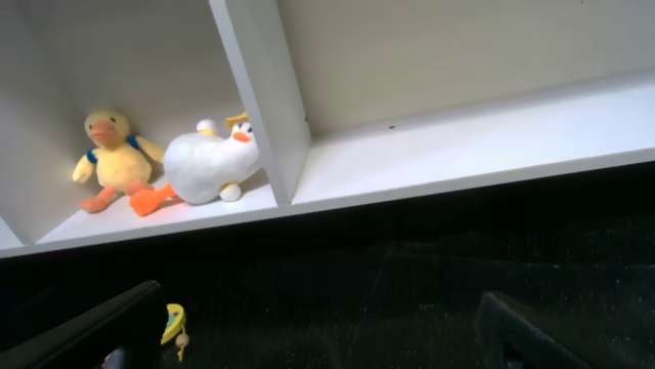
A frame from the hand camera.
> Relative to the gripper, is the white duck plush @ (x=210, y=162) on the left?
yes
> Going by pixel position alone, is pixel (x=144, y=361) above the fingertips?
no
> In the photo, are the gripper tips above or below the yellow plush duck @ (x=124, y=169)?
below
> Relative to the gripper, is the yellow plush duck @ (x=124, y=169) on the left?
yes
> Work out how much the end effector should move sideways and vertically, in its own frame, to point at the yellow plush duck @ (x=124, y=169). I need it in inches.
left 10.5 inches and down 4.4 inches
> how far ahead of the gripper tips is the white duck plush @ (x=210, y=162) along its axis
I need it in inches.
9.3 inches
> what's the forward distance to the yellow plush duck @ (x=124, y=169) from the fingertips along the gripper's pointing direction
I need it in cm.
31.4 centimeters
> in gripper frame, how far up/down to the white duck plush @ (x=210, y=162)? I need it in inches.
down 2.6 inches
